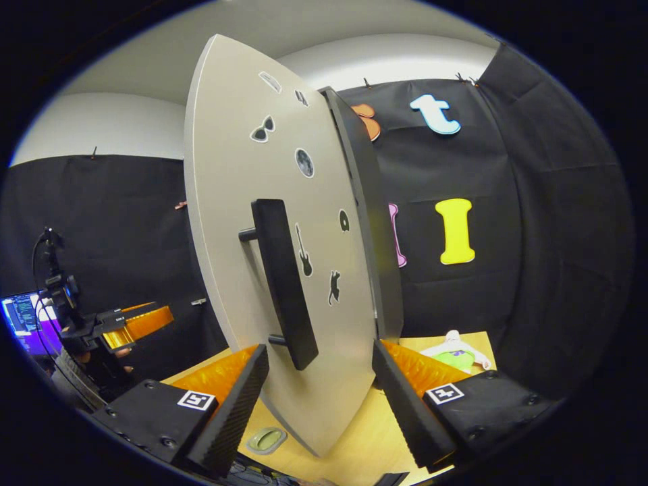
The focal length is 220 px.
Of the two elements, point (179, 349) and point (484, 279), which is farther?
point (179, 349)

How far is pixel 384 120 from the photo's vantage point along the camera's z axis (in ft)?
2.471

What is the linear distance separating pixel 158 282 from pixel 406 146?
1569mm

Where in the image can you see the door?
(246, 202)

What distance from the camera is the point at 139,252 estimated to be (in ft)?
3.367

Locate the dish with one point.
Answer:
[267, 439]

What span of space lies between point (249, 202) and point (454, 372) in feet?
0.613

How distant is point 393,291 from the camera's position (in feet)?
1.763

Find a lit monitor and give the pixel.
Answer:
[23,317]

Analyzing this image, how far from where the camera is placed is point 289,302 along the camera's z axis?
0.142 meters

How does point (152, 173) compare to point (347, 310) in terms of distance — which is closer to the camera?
point (347, 310)

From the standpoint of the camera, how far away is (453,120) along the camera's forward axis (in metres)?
0.651

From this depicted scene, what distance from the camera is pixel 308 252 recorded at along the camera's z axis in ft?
0.738

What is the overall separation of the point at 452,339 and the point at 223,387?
787mm

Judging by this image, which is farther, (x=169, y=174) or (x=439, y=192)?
(x=169, y=174)

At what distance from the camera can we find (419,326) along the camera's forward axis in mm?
871

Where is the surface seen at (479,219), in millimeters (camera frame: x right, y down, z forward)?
(629, -110, 707)

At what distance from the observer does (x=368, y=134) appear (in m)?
0.607

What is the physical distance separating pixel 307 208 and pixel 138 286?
144.9cm

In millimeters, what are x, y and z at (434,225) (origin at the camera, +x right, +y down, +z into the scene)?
(439, -79, 781)

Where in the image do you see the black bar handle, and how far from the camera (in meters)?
[283, 283], 0.139 meters
